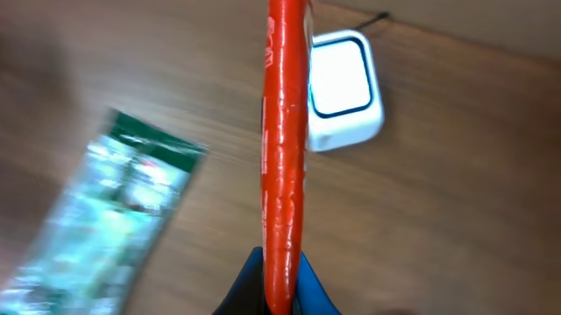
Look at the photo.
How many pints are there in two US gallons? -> There are 16 pints in two US gallons.
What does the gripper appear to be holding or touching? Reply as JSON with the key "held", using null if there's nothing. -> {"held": "long, narrow red item"}
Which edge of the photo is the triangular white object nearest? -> The top, but it's squarish, not triangular
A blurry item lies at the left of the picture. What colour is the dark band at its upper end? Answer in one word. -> Green
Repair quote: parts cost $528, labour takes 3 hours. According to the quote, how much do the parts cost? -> $528
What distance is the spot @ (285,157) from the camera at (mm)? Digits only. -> 65
